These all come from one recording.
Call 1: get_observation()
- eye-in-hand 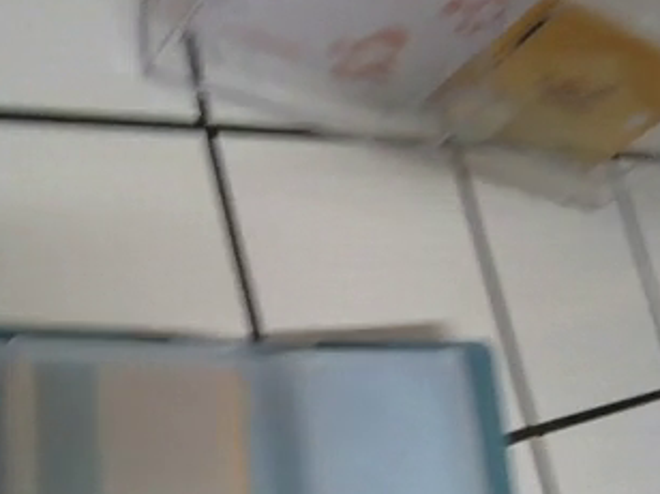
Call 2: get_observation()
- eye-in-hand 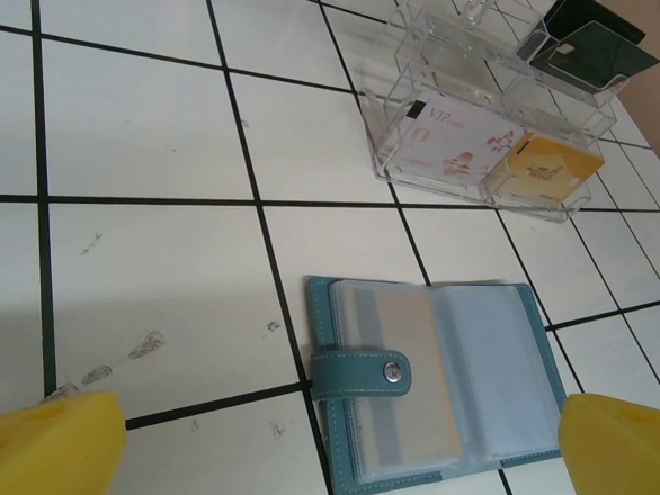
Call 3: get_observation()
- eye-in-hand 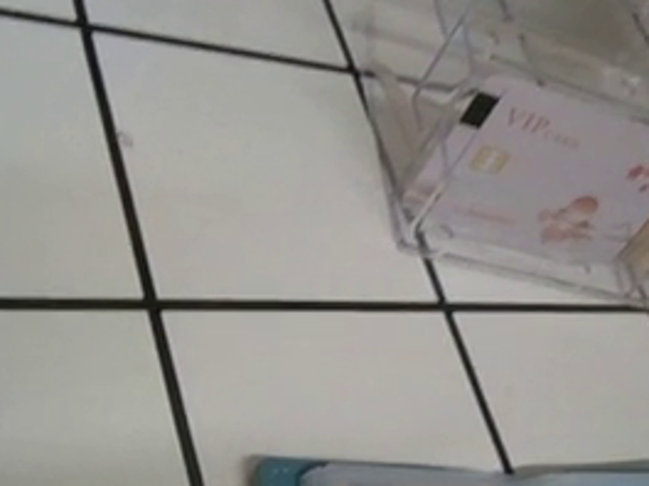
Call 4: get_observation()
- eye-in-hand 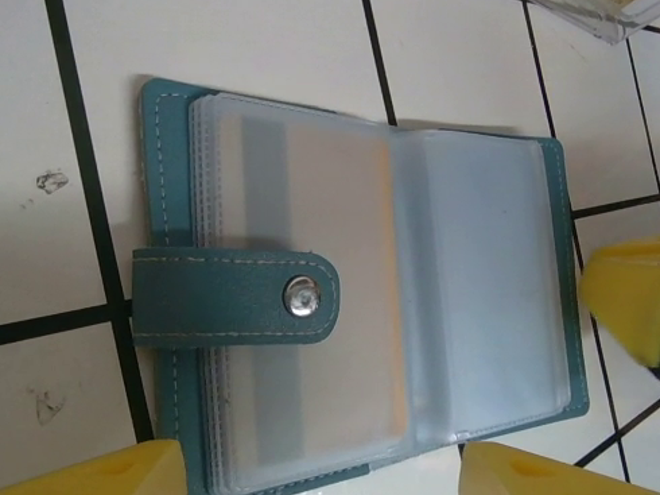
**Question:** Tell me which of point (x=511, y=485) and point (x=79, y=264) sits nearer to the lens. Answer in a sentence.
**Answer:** It looks like point (x=511, y=485) is nearer.

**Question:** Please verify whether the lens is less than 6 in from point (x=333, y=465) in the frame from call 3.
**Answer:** nope

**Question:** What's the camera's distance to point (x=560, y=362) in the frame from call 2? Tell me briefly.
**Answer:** Looks like 11.7 in.

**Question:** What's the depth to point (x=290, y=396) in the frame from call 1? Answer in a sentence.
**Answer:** It's roughly 7.8 in from the lens.

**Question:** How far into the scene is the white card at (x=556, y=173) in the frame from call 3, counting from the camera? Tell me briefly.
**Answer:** 12.9 in or so.

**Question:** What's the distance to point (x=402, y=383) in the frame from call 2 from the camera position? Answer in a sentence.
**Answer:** I'd estimate 8.3 in.

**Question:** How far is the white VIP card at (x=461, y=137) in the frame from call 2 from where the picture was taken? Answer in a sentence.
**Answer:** That's 12.1 in.

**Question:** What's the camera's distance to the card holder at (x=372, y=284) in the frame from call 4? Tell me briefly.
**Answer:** Approximately 5.8 in.

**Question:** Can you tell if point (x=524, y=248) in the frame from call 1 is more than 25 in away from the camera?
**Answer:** nope

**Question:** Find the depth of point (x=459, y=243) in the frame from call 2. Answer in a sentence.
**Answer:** The depth is 12.1 in.

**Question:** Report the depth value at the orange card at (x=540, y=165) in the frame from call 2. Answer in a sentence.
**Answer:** Its depth is about 13.4 in.

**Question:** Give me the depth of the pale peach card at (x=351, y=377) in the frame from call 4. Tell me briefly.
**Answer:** Around 5.5 in.

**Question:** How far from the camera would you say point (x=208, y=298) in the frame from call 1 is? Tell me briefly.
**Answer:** Close to 8.2 in.

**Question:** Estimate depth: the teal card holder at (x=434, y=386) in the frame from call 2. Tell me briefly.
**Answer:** 8.9 in.

